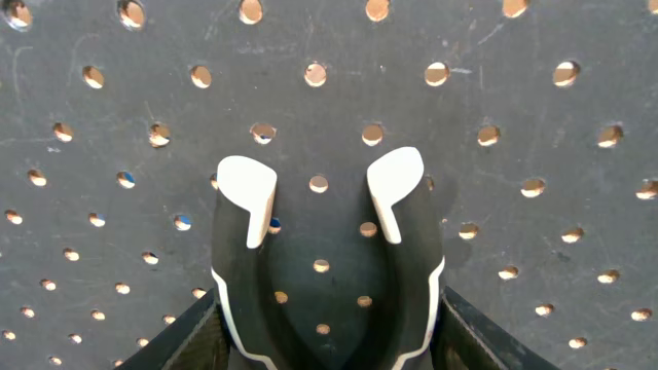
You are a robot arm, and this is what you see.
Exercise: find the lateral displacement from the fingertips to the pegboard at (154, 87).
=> Approximately 1.6 inches left.
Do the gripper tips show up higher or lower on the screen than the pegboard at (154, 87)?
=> In the image, the gripper tips appear lower than the pegboard at (154, 87).
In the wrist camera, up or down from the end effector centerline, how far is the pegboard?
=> Shift 2.4 inches up to line up.
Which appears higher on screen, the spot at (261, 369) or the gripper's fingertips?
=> The gripper's fingertips are higher in the picture.
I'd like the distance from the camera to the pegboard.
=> It's roughly 3.2 inches from the lens.
